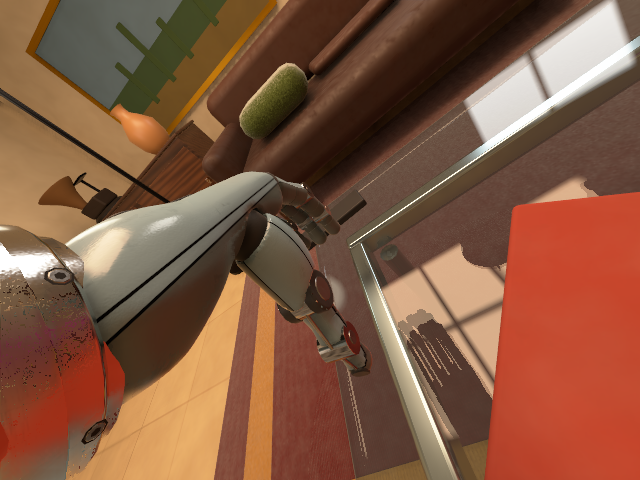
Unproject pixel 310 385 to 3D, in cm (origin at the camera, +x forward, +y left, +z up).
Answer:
(79.8, 3.2, -48.6)

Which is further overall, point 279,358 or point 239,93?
point 239,93

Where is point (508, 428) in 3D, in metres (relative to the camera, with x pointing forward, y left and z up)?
(0.148, -0.117, -0.117)

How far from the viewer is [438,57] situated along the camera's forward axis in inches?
41.88

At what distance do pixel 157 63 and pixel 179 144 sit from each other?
1.65m

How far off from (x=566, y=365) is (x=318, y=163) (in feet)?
4.13

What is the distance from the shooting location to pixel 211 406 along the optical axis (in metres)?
1.09

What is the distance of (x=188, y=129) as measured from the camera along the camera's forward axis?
2.13 m

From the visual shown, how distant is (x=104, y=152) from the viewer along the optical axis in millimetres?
3296

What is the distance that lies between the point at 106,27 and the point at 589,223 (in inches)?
160.46

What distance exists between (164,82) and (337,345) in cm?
385.3

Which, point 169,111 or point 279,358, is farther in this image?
point 169,111

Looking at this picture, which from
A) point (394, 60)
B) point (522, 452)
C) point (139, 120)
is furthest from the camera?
point (139, 120)

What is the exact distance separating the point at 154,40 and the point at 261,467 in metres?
3.85

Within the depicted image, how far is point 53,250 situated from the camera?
48 millimetres

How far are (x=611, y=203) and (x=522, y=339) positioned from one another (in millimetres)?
124

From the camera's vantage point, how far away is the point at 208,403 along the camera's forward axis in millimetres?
1117

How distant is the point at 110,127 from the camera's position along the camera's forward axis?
3125mm

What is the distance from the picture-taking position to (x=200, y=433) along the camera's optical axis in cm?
103.7

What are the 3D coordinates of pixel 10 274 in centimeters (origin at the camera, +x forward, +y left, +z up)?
(3.8, 4.9, -0.5)

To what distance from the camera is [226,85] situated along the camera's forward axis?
1.64m

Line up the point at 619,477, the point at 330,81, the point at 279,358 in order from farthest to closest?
the point at 330,81 > the point at 279,358 > the point at 619,477

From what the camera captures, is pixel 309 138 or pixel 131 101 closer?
pixel 309 138
